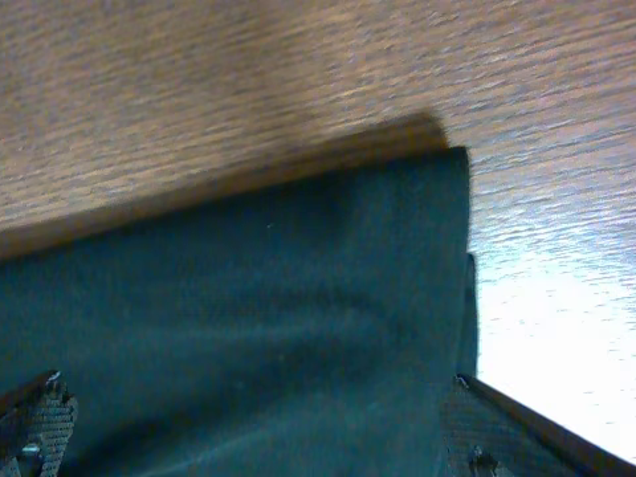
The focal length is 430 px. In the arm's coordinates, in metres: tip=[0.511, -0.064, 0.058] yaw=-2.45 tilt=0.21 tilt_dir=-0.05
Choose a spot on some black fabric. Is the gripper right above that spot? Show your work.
Black fabric: at (247, 325)
Going straight down, the gripper lands at: (282, 289)
Error right in the picture: about -0.013 m
Error up in the picture: about -0.016 m
Picture right, in the arm's axes = (cos(yaw), sin(yaw)) = (cos(-2.45), sin(-2.45)) = (-0.770, -0.638)
Picture up, in the arm's axes = (-sin(yaw), cos(yaw)) = (0.638, -0.770)
Move = error right * picture right + error up * picture up = -0.013 * (-0.770, -0.638) + (-0.016) * (0.638, -0.770) = (0.000, 0.021) m
Target = tip + move = (0.511, -0.064) + (0.000, 0.021) = (0.511, -0.043) m
Distance to move = sqrt(0.000^2 + 0.021^2) = 0.021 m
Lined up (within 0.02 m)? 0.021 >= 0.02, so no
